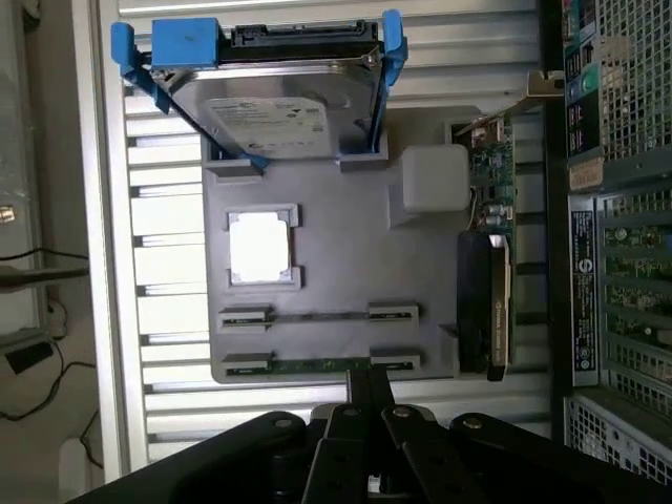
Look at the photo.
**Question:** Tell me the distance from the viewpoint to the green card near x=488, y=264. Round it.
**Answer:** Around 24 centimetres

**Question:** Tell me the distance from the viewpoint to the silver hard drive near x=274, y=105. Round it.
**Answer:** Around 21 centimetres

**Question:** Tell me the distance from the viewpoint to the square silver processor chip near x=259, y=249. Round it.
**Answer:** Around 31 centimetres

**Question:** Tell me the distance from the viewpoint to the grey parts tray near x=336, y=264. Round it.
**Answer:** Around 32 centimetres

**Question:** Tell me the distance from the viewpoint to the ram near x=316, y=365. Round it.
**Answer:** Around 32 centimetres

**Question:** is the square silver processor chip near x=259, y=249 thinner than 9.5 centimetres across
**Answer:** Yes

